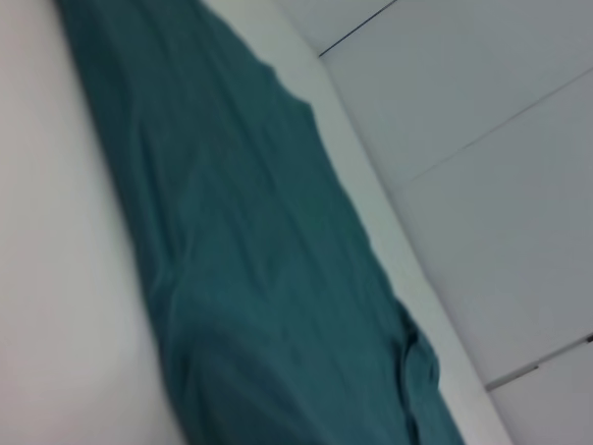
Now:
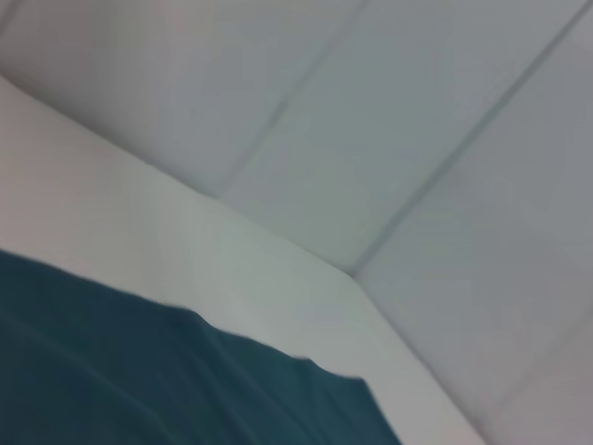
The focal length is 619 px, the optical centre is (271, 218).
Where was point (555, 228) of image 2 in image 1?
[509, 43]
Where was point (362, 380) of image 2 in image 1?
[311, 108]
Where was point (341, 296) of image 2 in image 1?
[307, 62]
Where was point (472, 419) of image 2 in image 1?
[388, 187]
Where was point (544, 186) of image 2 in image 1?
[512, 5]
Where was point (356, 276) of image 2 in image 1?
[323, 60]
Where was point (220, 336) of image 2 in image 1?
[208, 10]
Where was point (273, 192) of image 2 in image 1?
out of view
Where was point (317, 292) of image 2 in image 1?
[288, 47]
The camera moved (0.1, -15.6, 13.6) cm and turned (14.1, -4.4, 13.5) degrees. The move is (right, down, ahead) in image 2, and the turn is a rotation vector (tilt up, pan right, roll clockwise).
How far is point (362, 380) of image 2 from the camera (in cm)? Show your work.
In image 1: (311, 108)
Lens distortion: small
With the camera's turn undone = (311, 108) rotated by (-14.1, 4.4, -13.5) degrees = (349, 248)
Shift in y = 248 − 380 = -132 px
Pixels from centre = 248 − 218 = 30 px
Depth = (focal length × move down − pixels from centre × move ahead) / shift = (619 × (-15.6) − 30 × 13.6) / (-132) = (-9656.4 − 408) / (-132) = -10064.4 / (-132) = 76.2 cm
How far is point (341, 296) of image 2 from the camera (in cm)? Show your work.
In image 1: (307, 62)
Lens distortion: small
With the camera's turn undone = (307, 62) rotated by (-14.1, 4.4, -13.5) degrees = (334, 206)
Shift in y = 206 − 296 = -90 px
Pixels from centre = 206 − 218 = -12 px
Depth = (focal length × move down − pixels from centre × move ahead) / shift = (619 × (-15.6) − (-12) × 13.6) / (-90) = (-9656.4 − (-163.2)) / (-90) = -9493.2 / (-90) = 105.5 cm
